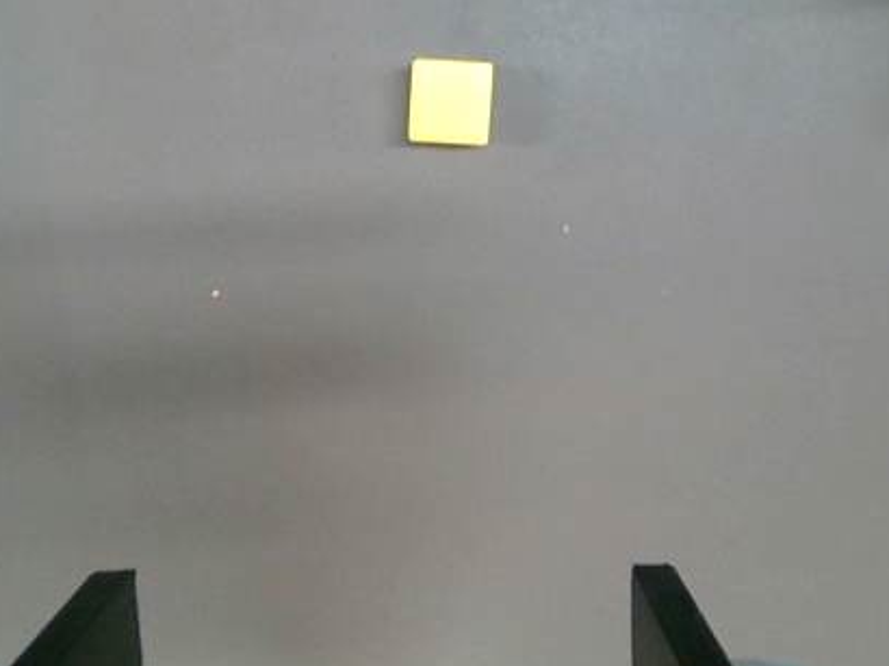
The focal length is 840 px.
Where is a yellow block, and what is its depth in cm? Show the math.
Location: (452, 90)
Opposite edges: (448, 144), (453, 62)
Size in the image = √((453 − 448)² + (144 − 62)²) = 82 px
Real size ≈ 5.0 cm
Depth = focal length × real size ÷ size in the image = 840 × 5.0 ÷ 82 = 51.2 cm
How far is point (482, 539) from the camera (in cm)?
61.4
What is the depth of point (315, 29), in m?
0.543
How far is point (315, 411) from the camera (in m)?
0.595
